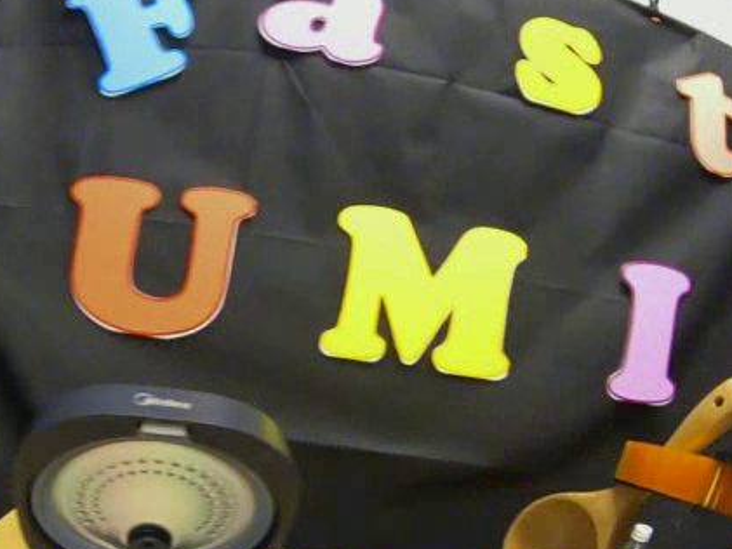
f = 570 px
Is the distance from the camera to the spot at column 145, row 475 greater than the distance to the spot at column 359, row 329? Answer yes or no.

No

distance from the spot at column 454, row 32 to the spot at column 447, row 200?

About 38.2 cm

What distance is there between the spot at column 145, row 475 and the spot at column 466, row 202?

About 74.5 cm

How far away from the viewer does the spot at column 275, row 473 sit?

About 36.1 cm

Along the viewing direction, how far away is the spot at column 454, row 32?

About 96.0 cm

